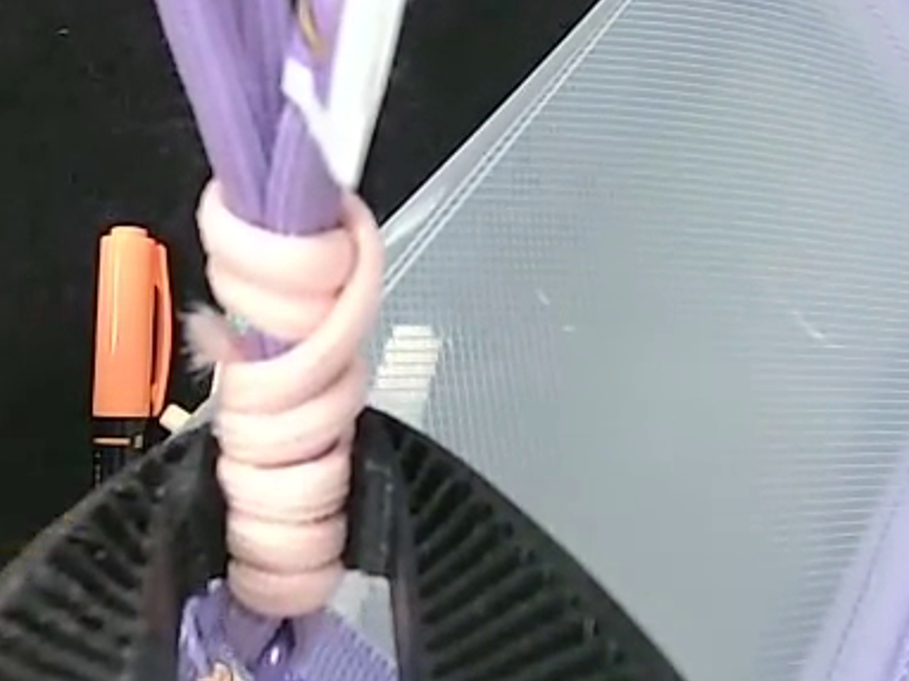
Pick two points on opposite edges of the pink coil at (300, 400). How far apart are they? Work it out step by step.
True size ≈ 1.2 cm
Edges: (216, 399), (363, 402)
Size in the image = √((363 - 216)² + (402 - 399)²) = 147 px
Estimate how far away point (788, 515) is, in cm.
19.9
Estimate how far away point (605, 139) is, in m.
0.196
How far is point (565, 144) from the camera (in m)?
0.204
